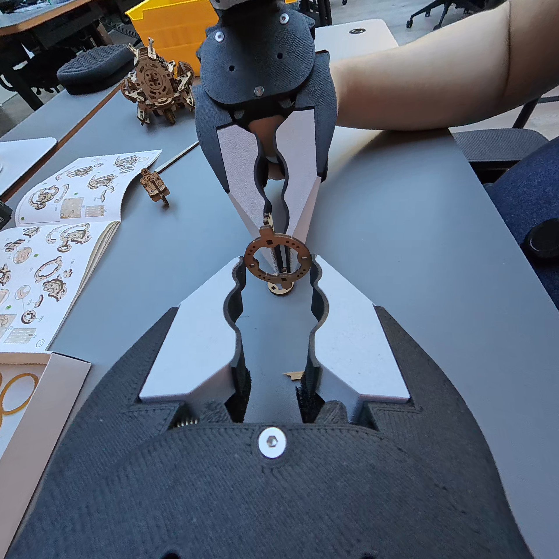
What is the distance between the camera and the built wooden model @ (157,87)?
Answer:
~0.356 m
What is the distance between the camera and the small wooden subassembly @ (152,187)?
Answer:
~0.266 m
What is the distance between the camera and the grey table @ (393,242)?
Answer:
~0.204 m
What is the distance between the camera and the open instruction booklet @ (60,242)?
Answer:
~0.244 m
